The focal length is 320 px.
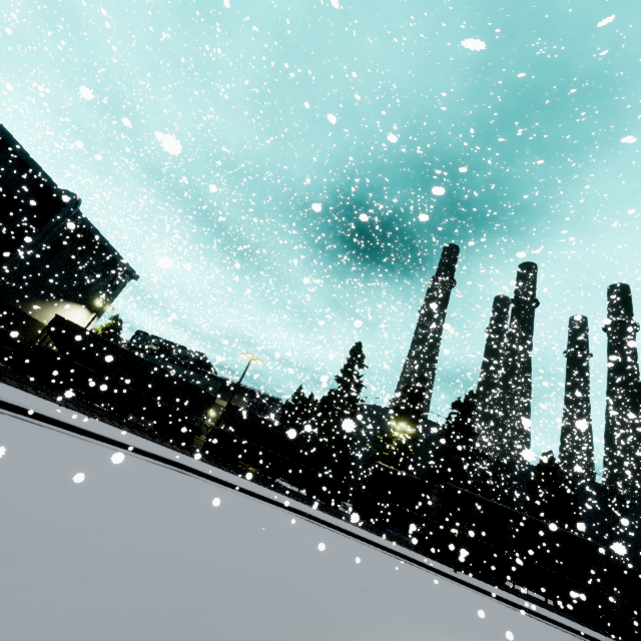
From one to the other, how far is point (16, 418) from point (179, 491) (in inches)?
189

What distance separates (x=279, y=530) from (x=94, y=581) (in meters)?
7.47

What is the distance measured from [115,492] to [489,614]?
12.5 m

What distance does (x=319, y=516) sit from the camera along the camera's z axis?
644 inches

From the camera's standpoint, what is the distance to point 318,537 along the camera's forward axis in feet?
36.5

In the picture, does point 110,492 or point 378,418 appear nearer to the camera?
point 110,492

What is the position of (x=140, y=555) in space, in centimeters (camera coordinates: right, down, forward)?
(-204, 267, 364)

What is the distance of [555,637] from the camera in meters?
11.9

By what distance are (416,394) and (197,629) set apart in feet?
115

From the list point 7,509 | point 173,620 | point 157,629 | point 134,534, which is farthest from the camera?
point 134,534

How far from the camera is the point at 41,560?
2.72 metres

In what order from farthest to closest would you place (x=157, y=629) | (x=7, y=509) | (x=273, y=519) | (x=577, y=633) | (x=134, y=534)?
(x=577, y=633), (x=273, y=519), (x=134, y=534), (x=7, y=509), (x=157, y=629)

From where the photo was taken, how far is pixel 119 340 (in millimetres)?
40094

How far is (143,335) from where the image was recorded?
4406 centimetres

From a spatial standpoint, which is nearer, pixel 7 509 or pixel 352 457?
pixel 7 509

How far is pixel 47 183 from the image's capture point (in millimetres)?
29125

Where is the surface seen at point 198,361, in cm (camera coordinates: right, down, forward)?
(-1576, 525, 4150)

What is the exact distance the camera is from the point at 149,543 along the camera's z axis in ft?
13.4

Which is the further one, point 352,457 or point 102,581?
point 352,457

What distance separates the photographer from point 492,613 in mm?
11219

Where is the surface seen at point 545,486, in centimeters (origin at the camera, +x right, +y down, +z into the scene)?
(2519, 1857, 3591)

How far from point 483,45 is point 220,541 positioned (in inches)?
286

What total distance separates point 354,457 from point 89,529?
37576mm
